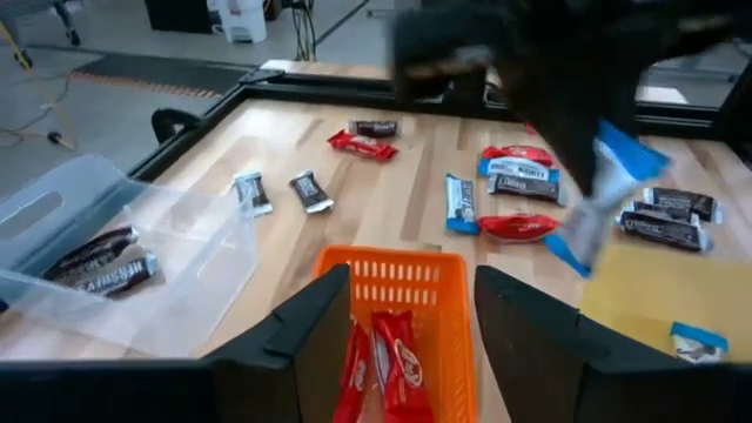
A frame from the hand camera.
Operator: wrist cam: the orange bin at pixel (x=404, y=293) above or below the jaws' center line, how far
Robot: down 113 mm
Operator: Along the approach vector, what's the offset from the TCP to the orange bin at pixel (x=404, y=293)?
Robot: 178 mm
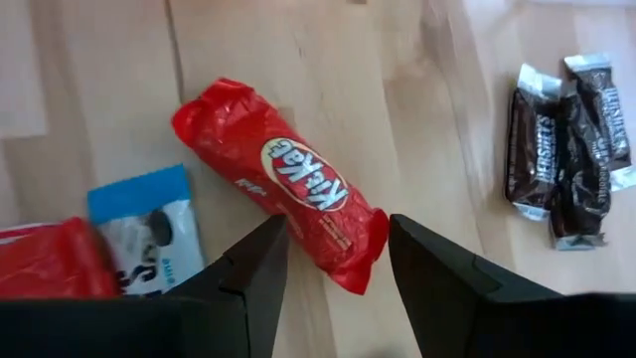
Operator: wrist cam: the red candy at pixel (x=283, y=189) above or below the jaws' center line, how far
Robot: up 12 mm
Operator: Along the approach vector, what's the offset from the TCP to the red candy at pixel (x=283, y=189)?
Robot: 9 mm
